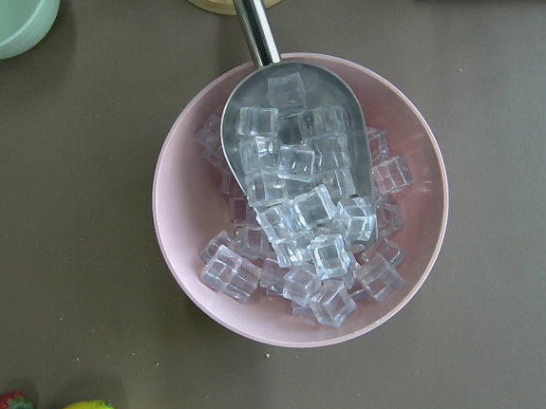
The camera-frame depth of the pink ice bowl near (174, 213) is 31.9 centimeters.
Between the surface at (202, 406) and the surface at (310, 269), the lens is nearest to the surface at (310, 269).
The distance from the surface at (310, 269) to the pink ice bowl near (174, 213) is 10.6 centimeters.
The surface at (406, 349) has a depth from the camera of 38.1 centimeters.
